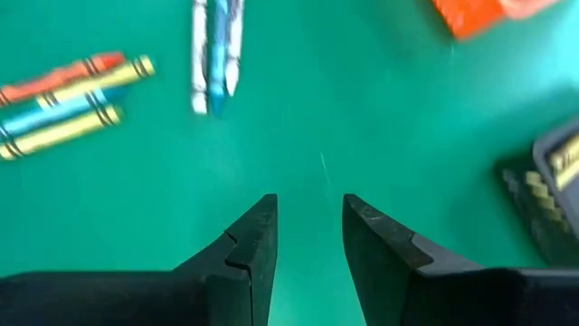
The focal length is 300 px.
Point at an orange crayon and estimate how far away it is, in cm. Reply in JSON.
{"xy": [89, 67], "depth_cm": 19.3}
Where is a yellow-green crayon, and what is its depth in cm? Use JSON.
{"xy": [137, 69], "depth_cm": 19.3}
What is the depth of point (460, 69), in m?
0.203
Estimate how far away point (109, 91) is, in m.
0.193
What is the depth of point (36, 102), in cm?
19.2
